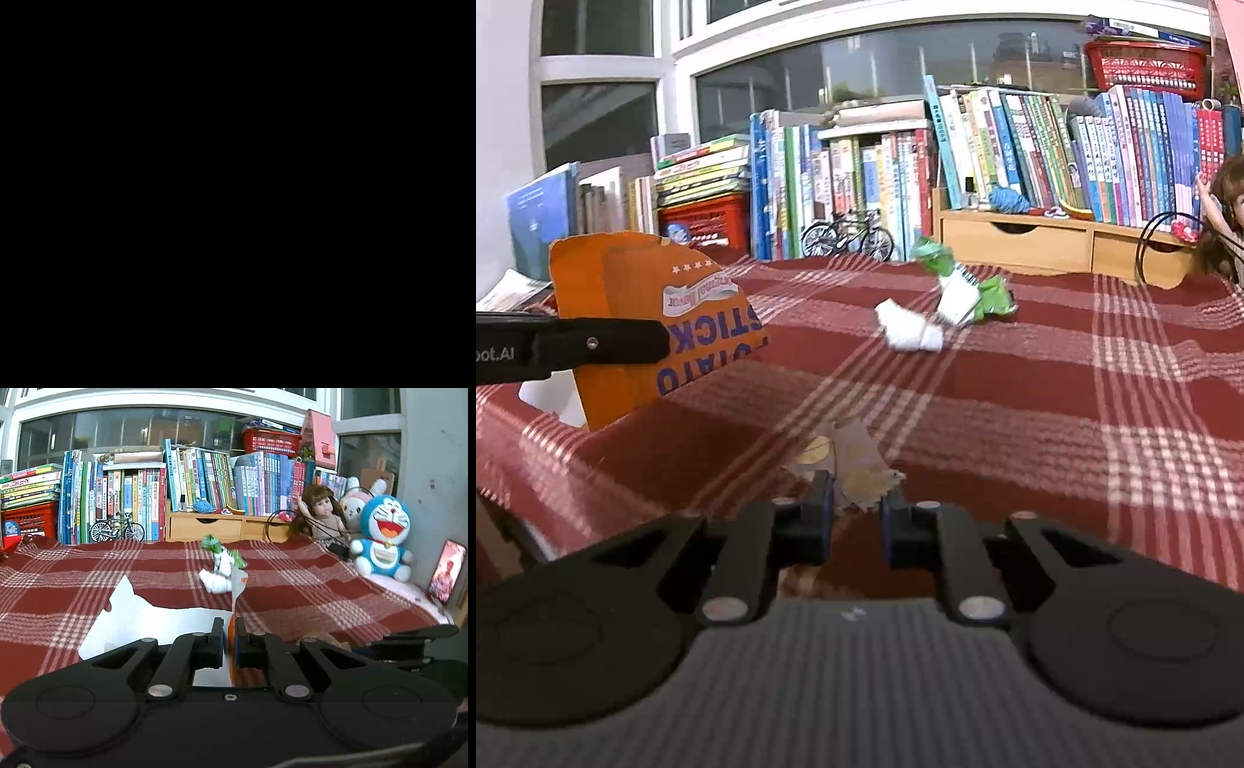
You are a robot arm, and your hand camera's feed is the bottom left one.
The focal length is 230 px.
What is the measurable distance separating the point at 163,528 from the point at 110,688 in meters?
0.69

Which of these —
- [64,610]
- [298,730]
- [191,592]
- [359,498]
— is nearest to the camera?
[298,730]

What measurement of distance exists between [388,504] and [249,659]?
2.160 feet

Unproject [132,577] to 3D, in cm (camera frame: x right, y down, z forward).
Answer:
(-19.5, 0.0, 41.9)

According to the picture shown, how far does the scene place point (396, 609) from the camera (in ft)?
1.28

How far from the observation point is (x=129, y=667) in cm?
7.0

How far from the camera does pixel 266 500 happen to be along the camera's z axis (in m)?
0.79

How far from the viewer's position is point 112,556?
512 mm

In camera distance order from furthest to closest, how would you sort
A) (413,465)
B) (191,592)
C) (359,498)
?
(359,498) → (413,465) → (191,592)

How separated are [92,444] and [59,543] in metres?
0.51

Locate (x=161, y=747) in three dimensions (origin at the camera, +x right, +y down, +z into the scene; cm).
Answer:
(-1.6, 3.8, 4.0)

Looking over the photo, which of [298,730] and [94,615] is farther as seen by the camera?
[94,615]

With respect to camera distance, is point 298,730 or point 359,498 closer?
point 298,730

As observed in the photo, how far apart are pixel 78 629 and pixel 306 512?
0.70m

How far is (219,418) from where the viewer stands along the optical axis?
837 millimetres

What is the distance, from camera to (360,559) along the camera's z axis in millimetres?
583

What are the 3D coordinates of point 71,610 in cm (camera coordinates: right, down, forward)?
(-24.2, 5.2, 28.5)

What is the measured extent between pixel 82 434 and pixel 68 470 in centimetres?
37.2

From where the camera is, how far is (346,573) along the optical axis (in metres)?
0.54

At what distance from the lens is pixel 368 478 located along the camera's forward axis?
0.72 meters

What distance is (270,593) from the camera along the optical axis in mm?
424

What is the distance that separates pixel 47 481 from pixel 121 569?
0.43 metres

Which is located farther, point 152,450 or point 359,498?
point 152,450
